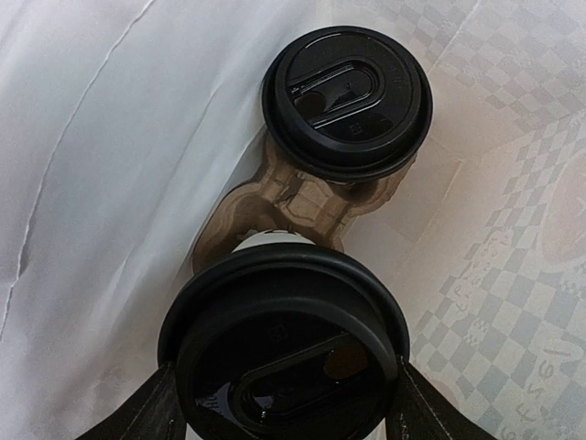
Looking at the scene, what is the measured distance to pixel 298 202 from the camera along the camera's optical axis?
0.223 metres

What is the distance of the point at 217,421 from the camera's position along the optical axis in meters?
0.087

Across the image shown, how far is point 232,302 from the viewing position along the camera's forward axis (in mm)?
89

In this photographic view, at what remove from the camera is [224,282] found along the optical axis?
97 mm

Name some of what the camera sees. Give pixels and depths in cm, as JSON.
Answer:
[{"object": "cardboard carrier", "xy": [293, 197], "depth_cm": 22.4}]

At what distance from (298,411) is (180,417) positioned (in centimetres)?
4.0

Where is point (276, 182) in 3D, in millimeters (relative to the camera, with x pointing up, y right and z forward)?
(28, -6, 233)

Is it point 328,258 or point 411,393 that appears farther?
point 328,258

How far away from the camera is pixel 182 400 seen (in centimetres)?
8.5

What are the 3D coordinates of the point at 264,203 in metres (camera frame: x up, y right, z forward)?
(0.013, -0.015, 0.234)

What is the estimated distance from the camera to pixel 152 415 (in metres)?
0.068

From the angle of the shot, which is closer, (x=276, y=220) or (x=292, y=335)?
(x=292, y=335)

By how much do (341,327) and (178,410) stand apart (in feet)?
0.197

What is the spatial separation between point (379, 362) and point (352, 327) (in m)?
0.015

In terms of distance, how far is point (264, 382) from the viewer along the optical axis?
92mm

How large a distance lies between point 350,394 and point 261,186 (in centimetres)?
16.8

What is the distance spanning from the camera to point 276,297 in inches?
3.46
